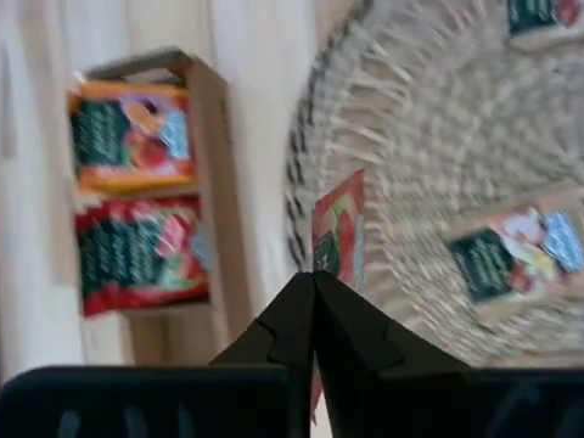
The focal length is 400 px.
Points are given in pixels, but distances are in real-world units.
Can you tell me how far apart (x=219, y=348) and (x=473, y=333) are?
15.7 centimetres

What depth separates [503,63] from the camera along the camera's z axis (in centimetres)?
23.7

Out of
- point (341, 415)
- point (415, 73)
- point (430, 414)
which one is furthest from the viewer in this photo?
point (415, 73)

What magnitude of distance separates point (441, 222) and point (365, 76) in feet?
0.34

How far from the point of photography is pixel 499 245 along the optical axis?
23.6cm

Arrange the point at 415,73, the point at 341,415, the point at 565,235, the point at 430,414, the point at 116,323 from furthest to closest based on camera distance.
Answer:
the point at 116,323 > the point at 415,73 > the point at 565,235 > the point at 341,415 > the point at 430,414

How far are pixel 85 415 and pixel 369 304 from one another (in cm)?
5.9

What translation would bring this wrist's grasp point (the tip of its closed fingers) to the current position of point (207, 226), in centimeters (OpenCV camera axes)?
(-5.8, -1.6, 13.0)

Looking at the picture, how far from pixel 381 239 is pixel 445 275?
0.148 feet

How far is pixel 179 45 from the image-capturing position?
0.29 m

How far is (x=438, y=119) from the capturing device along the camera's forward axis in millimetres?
247

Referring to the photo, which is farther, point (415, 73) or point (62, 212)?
point (62, 212)

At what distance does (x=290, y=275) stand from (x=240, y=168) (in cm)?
8.4

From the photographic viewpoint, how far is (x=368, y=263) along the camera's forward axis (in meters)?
0.26

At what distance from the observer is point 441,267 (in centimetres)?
24.9

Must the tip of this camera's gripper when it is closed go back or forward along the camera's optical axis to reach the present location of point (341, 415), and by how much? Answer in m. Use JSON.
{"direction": "back", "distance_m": 0.033}

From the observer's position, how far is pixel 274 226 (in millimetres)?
278

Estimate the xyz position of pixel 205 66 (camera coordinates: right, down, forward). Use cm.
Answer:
(-5.6, -9.8, 25.1)

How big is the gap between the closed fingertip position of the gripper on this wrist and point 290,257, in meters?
0.17

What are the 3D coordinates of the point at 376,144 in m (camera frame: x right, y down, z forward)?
(0.054, -0.048, 0.257)

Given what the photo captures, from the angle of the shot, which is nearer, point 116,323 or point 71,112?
point 71,112

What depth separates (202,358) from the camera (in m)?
0.28

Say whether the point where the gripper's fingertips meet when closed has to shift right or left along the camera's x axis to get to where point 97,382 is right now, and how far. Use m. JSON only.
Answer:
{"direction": "left", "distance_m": 0.024}

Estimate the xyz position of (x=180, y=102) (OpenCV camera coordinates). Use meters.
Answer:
(-0.071, -0.074, 0.248)

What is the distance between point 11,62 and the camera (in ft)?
1.08

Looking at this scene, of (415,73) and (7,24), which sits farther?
(7,24)

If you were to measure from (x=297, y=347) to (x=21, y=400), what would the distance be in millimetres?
40
